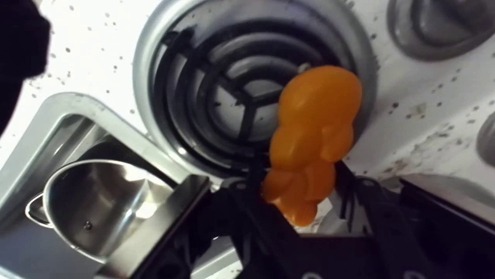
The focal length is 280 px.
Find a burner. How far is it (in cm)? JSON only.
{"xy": [239, 67], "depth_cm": 16.2}
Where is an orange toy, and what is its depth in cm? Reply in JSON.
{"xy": [320, 97], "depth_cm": 12.3}
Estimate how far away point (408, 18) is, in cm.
14.6
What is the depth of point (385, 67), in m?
0.16
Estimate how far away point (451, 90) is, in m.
0.17
